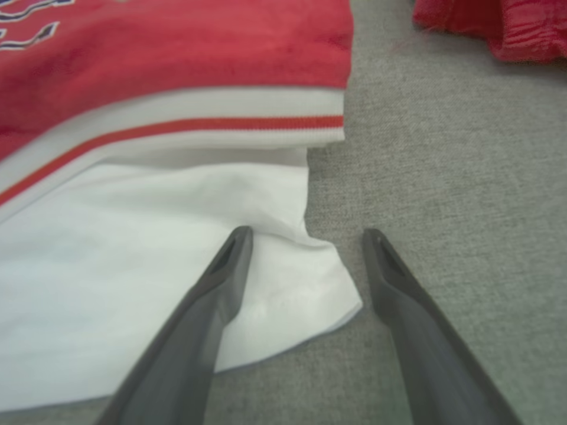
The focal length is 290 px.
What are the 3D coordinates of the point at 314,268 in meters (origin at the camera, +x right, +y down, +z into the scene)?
(0.010, 0.018, 0.094)

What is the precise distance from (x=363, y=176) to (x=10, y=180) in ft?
0.410

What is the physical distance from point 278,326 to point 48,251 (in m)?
0.080

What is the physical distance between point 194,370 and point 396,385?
0.052 m

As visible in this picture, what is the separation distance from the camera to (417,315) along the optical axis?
6.8 cm

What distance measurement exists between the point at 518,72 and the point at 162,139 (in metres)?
0.149

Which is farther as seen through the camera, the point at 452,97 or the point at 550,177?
the point at 452,97

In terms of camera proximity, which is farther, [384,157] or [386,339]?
[384,157]

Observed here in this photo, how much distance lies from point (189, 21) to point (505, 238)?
117 millimetres

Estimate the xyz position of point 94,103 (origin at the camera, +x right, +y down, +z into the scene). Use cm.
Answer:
(-6.0, -3.4, 9.3)

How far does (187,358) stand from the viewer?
0.065 m

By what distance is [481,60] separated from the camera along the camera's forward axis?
12.7 centimetres

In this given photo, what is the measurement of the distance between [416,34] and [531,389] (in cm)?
15.1

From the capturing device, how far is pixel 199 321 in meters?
0.072

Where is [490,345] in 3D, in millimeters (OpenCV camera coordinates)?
(57, 37, 77)

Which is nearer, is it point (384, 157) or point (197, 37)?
point (197, 37)

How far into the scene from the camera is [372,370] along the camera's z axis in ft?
0.258

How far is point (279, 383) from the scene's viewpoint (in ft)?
0.264

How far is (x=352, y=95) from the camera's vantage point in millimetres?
124

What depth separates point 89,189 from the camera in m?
0.103

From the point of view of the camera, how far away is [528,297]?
82 millimetres
